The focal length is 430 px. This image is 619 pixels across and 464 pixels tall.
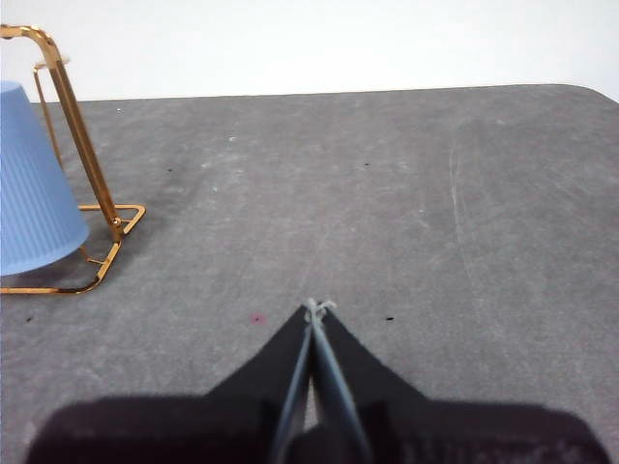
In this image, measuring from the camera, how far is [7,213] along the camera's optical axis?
26.4 cm

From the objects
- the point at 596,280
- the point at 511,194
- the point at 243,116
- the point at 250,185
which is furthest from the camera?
the point at 243,116

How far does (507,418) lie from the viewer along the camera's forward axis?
0.183 feet

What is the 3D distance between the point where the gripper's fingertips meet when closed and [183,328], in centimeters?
19.3

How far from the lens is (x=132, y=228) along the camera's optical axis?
0.394 m

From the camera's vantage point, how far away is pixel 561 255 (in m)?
0.341

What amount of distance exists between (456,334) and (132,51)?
66.8 centimetres

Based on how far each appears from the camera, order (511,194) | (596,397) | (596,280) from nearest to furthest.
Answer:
(596,397) → (596,280) → (511,194)

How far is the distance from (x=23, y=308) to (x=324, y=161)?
319 millimetres

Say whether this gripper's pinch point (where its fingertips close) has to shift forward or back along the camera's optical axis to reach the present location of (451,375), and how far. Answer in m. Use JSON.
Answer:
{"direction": "forward", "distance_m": 0.130}

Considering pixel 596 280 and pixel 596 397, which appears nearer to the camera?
pixel 596 397

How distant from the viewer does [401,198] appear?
0.424m

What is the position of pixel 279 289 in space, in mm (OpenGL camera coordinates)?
(-28, -43, -319)

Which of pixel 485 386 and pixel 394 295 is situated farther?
pixel 394 295

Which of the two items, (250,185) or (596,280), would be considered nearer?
(596,280)

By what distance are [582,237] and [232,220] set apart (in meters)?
0.299

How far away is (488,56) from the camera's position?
2.289ft

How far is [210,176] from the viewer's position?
0.479 metres

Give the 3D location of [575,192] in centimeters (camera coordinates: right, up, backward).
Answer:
(24.8, 3.6, -42.1)

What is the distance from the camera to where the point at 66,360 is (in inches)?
10.67

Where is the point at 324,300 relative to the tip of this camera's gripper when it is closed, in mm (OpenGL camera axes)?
(4, -20, -186)

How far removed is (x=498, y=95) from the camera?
68.2cm

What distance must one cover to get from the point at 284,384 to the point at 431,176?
0.409 metres

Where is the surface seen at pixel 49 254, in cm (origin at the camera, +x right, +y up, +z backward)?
(-17.4, -1.6, -28.6)

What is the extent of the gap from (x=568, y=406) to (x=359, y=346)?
0.194m

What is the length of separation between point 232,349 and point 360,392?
20.7cm

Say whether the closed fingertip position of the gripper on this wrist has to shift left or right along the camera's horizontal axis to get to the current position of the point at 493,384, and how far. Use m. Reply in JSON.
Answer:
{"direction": "right", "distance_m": 0.099}
